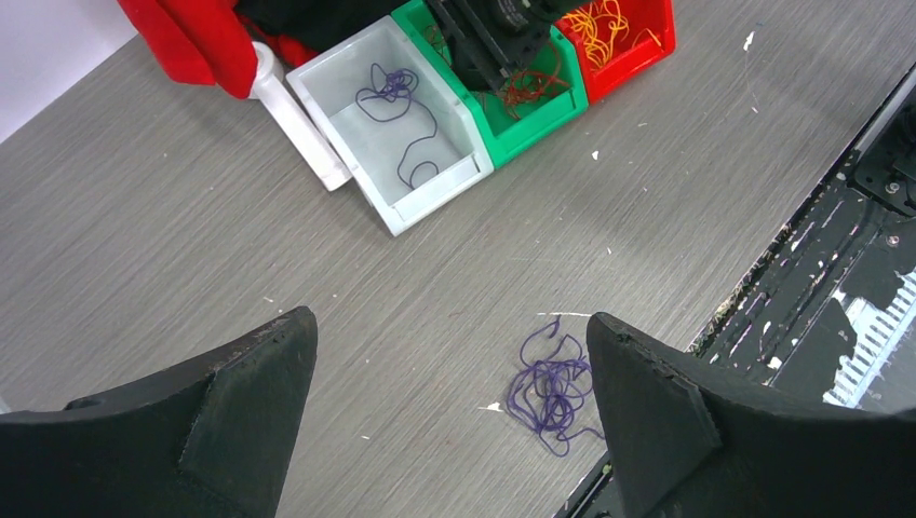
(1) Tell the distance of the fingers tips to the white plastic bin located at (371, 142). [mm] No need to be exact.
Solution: Estimated at 397 mm.
